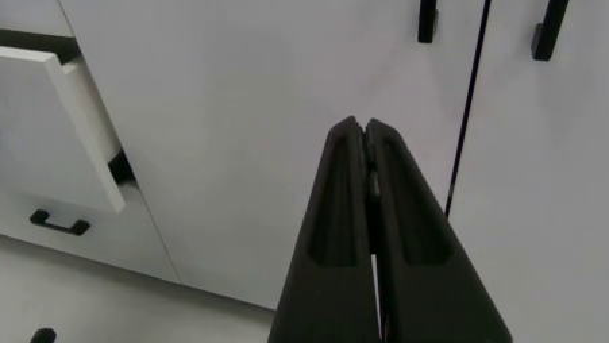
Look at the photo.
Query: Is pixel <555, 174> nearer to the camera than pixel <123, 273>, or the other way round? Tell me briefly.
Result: The nearer one is pixel <555, 174>.
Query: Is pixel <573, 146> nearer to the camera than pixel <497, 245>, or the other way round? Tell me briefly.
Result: The nearer one is pixel <573, 146>.
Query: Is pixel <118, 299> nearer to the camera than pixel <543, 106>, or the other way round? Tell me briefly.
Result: The nearer one is pixel <543, 106>.
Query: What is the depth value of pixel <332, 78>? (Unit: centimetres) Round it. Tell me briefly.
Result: About 38cm.
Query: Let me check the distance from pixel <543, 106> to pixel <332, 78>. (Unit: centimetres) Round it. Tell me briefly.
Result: approx 17cm
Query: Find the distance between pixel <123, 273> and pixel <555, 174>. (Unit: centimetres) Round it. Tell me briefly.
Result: Estimated: 78cm.
